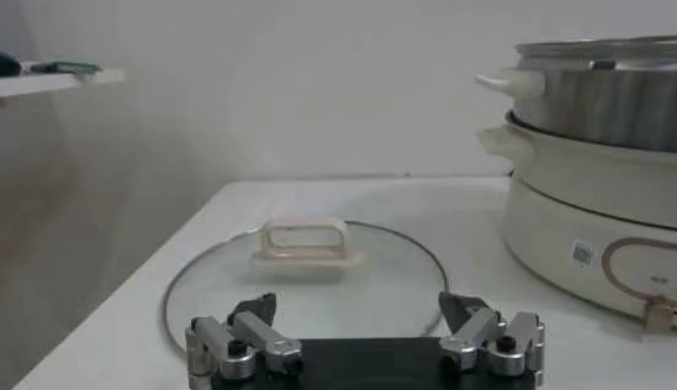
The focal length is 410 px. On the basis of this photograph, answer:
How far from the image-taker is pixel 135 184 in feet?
2.62

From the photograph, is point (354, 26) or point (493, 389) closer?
point (493, 389)

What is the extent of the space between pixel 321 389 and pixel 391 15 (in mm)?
626

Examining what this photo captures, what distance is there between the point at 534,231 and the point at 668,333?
129 millimetres

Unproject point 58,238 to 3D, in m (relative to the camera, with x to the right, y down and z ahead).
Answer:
(-0.601, 0.094, 0.859)

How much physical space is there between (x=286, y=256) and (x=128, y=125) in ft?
1.71

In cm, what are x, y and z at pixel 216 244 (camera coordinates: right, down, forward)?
(-15.4, 6.3, 51.0)

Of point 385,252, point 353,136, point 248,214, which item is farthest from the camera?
point 353,136

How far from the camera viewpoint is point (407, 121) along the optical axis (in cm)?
70.6

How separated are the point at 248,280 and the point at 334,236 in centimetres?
10.6

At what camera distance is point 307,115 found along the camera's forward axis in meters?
0.72

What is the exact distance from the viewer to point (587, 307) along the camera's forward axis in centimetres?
35.7

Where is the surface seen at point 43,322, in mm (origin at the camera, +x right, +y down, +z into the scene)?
(-702, 303, 946)

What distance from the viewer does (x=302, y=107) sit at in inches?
28.19

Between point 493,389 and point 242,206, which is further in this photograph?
point 242,206

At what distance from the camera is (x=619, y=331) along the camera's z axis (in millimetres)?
328

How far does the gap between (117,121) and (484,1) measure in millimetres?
671

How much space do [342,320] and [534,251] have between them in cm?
19.9

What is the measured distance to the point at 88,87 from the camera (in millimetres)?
740

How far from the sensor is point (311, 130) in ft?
2.39

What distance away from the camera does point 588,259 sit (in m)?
0.34

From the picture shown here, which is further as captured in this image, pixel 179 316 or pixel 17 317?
pixel 17 317

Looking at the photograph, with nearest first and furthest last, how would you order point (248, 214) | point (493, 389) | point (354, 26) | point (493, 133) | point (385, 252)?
point (493, 389), point (493, 133), point (385, 252), point (248, 214), point (354, 26)
